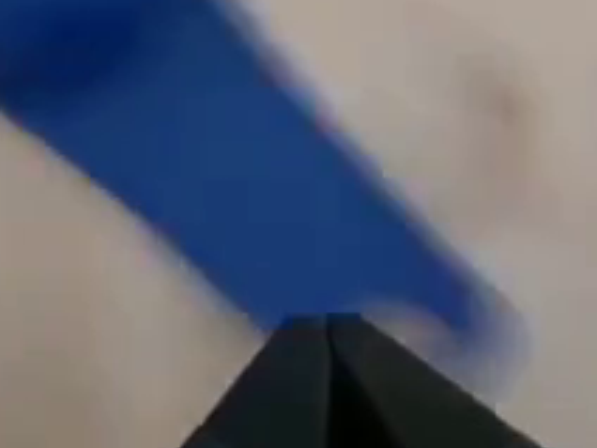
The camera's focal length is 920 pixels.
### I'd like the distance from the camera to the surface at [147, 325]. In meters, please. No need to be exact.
Approximately 0.15 meters.

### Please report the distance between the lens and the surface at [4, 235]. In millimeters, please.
145 millimeters from the camera.

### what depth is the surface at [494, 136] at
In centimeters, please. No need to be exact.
Roughly 16 centimeters from the viewpoint.

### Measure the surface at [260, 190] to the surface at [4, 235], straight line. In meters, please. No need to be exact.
Roughly 0.04 meters.

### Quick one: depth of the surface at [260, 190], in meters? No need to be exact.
Close to 0.15 meters.

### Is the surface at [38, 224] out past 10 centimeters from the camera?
yes

